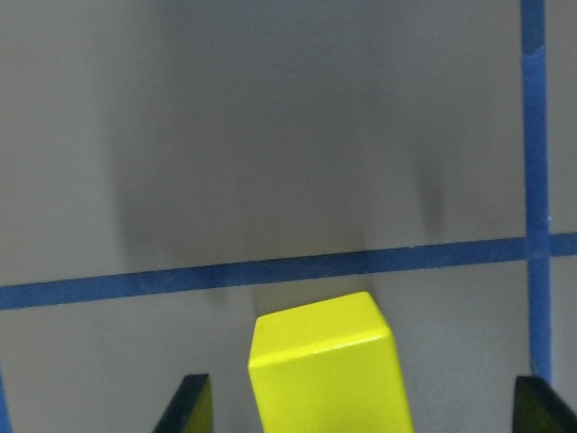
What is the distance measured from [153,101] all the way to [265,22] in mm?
57

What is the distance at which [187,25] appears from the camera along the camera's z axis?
0.21m

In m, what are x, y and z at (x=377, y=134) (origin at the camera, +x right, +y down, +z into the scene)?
(0.038, -0.035, 0.214)

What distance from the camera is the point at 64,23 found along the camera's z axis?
209mm

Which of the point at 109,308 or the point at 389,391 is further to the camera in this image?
the point at 109,308

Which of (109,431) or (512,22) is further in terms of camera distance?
(109,431)

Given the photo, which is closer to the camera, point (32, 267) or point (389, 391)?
point (389, 391)

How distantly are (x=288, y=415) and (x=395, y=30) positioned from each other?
0.519 ft

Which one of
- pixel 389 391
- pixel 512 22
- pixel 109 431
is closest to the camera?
pixel 389 391

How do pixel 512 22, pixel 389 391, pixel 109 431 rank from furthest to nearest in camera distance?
pixel 109 431 → pixel 512 22 → pixel 389 391

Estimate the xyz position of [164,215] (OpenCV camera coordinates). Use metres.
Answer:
(-0.054, 0.000, 0.220)

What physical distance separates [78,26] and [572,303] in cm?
24.6

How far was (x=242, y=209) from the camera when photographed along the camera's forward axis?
22.0cm

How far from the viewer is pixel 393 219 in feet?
0.72

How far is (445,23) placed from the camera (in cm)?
20.7

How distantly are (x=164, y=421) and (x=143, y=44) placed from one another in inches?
6.11

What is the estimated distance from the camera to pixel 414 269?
221 mm

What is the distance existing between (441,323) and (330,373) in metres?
0.07

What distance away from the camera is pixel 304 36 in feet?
0.69

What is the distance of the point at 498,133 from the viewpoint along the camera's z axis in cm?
21.3

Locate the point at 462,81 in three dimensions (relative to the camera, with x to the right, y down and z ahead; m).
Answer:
(0.074, -0.058, 0.210)

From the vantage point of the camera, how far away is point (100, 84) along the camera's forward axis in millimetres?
213

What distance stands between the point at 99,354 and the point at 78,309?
22 millimetres
